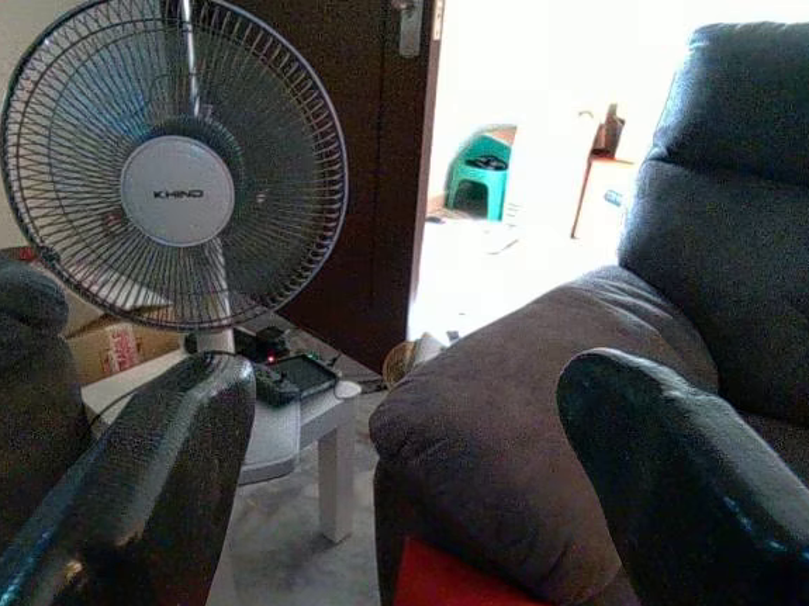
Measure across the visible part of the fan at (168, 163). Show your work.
Real size: about 33.8 cm
Edges: (57, 275), (288, 44)
Size in pixels = sqrt((288 - 57)^2 + (275 - 44)^2) = 327 px
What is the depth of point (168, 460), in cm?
6.5
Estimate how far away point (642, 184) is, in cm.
91.5
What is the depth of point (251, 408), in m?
0.100
